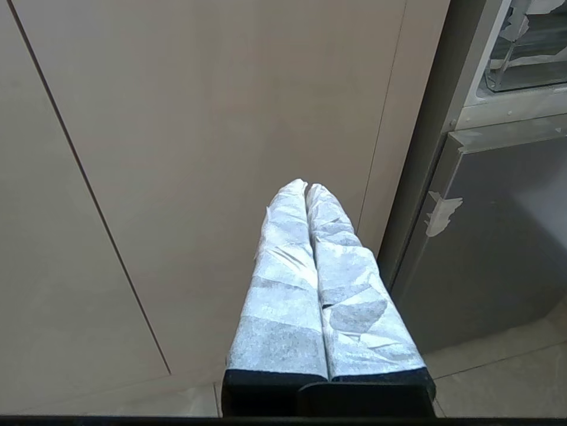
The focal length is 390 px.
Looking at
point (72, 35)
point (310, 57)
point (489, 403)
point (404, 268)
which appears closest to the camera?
point (72, 35)

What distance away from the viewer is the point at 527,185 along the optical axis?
70.6 cm

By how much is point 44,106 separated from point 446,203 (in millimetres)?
614

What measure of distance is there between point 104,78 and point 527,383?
1.309 m

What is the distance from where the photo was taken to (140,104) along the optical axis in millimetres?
484

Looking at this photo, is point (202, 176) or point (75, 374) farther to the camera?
point (75, 374)

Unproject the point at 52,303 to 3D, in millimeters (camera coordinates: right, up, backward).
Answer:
(-423, -166, -692)

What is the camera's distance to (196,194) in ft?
1.998

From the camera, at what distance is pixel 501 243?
825mm

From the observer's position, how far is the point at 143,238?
0.642 metres

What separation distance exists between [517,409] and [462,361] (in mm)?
173

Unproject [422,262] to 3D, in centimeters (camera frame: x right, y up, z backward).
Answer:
(27.7, -9.9, -79.2)

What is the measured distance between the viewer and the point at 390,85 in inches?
22.58

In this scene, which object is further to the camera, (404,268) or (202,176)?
(404,268)

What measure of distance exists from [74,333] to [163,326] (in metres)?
0.176

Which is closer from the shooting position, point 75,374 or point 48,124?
point 48,124

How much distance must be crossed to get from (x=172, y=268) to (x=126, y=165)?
24.5 cm

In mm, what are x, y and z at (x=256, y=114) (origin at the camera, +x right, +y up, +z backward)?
(-40, 138, -543)

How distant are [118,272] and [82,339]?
227 mm

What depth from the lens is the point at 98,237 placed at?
0.613 meters

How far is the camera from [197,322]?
0.863m

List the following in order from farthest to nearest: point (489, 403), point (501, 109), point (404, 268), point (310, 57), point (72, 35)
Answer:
point (489, 403), point (404, 268), point (501, 109), point (310, 57), point (72, 35)

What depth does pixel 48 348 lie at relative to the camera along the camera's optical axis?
0.781m
